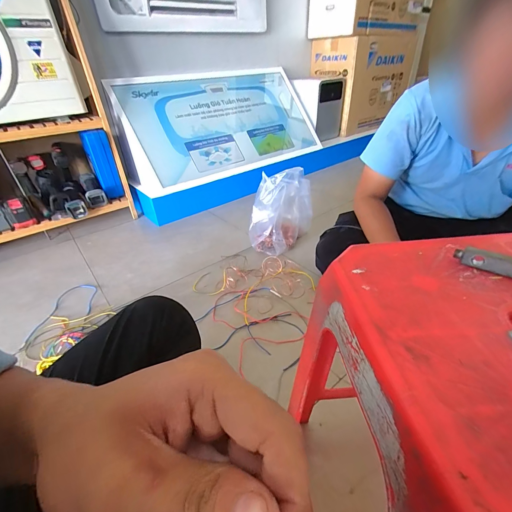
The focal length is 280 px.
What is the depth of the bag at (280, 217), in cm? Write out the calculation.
Opposite edges: (290, 168), (275, 256)
True size ≈ 33.5 cm
Size in pixels = √((290 − 275)² + (256 − 168)²) = 89 px
Depth = focal length × true size ÷ size in pixels = 280 × 33.5 ÷ 89 = 105.4 cm
